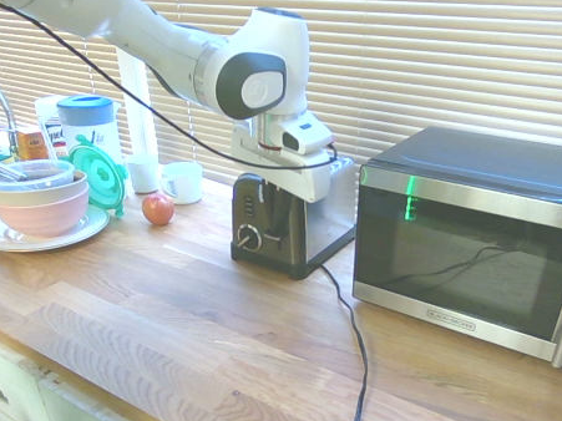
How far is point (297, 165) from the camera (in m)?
0.748
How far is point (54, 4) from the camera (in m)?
0.439
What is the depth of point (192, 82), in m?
0.642
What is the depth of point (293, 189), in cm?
77.4
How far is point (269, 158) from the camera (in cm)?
78.3
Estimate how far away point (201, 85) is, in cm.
63.0
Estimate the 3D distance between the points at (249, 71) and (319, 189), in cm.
20.2
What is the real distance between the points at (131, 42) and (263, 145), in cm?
22.8
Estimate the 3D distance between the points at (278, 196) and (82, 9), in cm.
41.4
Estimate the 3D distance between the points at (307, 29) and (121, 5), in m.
0.267
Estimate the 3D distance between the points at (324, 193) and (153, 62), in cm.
29.5
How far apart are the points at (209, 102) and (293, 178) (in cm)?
17.8
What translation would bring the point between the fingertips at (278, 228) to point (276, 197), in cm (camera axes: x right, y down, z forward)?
-0.1, -4.7, -5.1
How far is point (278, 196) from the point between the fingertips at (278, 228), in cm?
7.5
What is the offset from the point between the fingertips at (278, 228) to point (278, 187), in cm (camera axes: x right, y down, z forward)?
0.4, -6.1, -6.7
